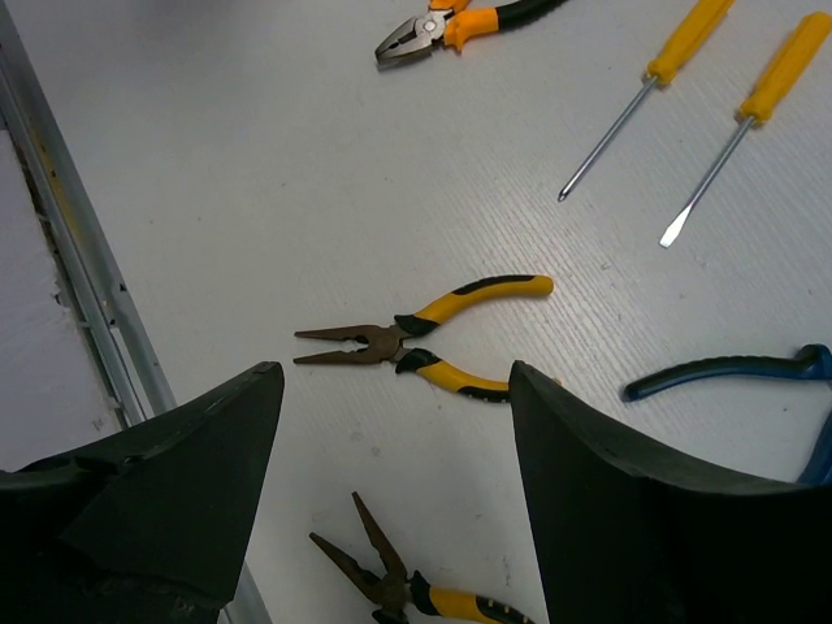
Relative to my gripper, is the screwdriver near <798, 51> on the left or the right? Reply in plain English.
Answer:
It's right for the screwdriver near <798, 51>.
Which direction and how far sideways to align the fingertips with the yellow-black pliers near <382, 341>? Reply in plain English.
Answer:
It's 1.5 cm left.
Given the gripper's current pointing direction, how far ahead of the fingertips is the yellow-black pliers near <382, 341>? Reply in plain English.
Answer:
10.6 cm forward.
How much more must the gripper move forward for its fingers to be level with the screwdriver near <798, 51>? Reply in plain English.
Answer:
About 22.4 cm, forward only.
